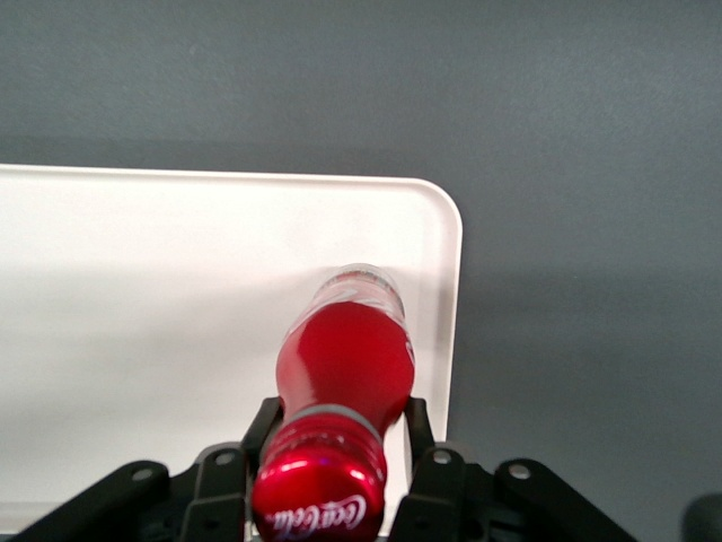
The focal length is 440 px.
Say which is more distant from the camera: the point at (96, 514) or the point at (328, 330).
point at (328, 330)
Where along the depth axis is the point at (71, 290), counting from the camera? (in meters) No need to be exact. Just the number.
0.30
Depth reading at the point at (486, 308)? (in meters) No need to be exact. Just the number.
0.31
The point at (386, 230) is how far from the camera? (in meters) No need to be exact. Just the number.
0.30
Please give distance of the point at (77, 120) from the point at (486, 308). (in meters) No need to be exact. Just the number.
0.30
i need the depth for the point at (261, 107)
(in meters) No need to be exact. Just the number.
0.28
please estimate depth for the point at (77, 120)
(in meters) No need to be exact. Just the number.
0.28
